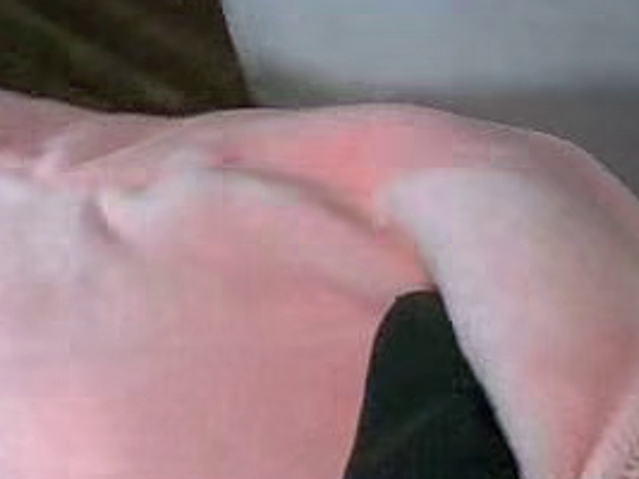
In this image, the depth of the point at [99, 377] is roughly 12.9 cm.
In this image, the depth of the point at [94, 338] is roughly 13.2 cm.
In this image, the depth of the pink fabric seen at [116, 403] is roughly 12.6 cm.
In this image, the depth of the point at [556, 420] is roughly 6.4 cm.
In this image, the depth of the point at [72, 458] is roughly 12.8 cm.
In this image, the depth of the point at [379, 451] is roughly 6.6 cm.
